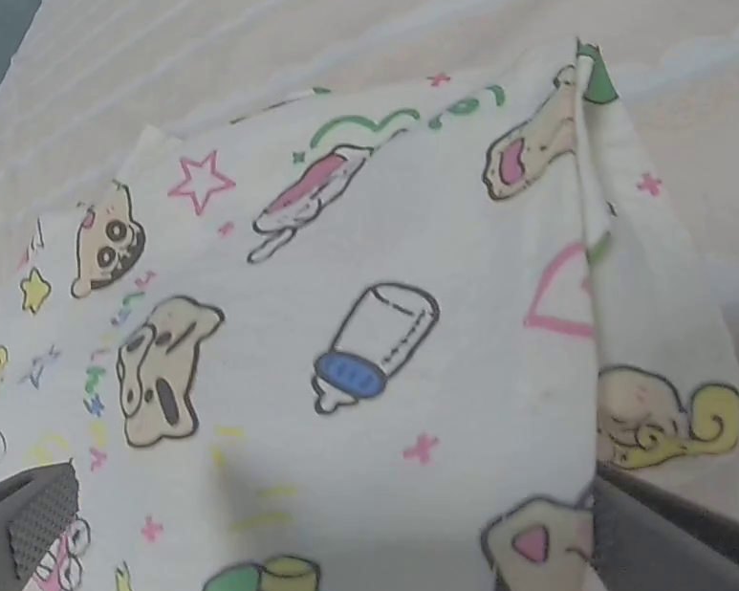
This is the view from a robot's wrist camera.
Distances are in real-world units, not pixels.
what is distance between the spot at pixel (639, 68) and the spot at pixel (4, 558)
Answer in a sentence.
distance from the spot at pixel (639, 68) to the spot at pixel (4, 558) is roughly 210 millimeters

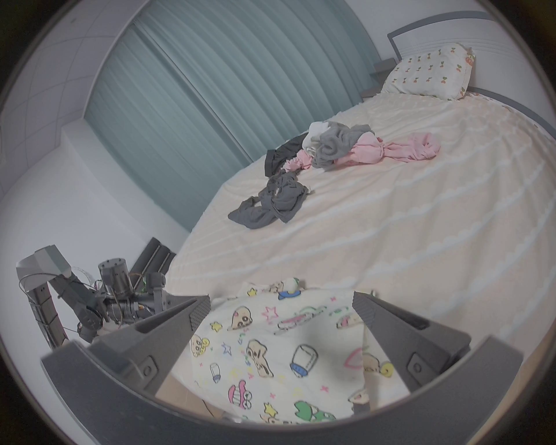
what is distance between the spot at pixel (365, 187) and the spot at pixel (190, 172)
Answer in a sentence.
distance from the spot at pixel (365, 187) to the spot at pixel (190, 172) is roughly 1936 millimeters

